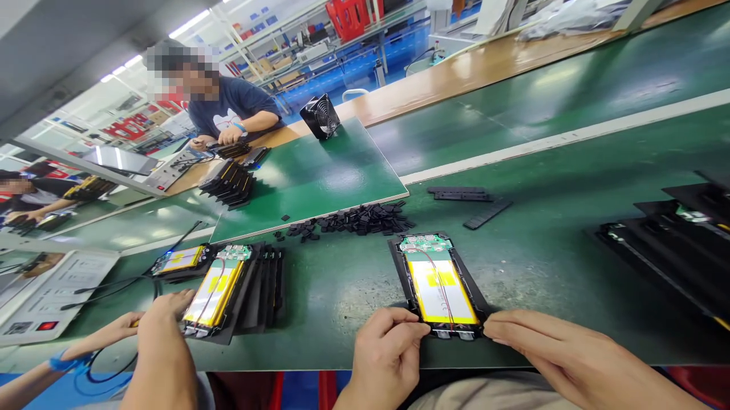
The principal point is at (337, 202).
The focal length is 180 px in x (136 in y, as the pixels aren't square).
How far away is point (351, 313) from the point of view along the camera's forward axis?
1.028 feet

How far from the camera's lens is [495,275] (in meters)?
0.28

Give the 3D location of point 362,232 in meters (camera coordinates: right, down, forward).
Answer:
(0.056, 0.089, 0.403)

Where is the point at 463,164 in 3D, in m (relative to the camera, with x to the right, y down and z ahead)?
(0.302, -0.123, 0.428)

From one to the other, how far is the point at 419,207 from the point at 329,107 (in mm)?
610

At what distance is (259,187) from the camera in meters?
0.69

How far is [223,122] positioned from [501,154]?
132.2cm

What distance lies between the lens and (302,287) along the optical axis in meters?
0.38

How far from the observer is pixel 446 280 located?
0.26 metres

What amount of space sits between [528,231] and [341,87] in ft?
19.37

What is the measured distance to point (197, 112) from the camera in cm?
104.0

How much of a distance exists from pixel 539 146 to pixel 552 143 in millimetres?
22

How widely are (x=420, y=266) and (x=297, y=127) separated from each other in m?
1.31

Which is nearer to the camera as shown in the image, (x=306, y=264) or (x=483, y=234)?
(x=483, y=234)

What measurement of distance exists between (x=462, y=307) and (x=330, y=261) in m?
0.24

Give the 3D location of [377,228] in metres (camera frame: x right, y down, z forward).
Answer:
(0.087, 0.075, 0.391)

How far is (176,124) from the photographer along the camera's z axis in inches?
116.36

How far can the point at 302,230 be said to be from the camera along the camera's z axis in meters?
0.47

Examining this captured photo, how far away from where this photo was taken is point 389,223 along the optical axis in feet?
1.26
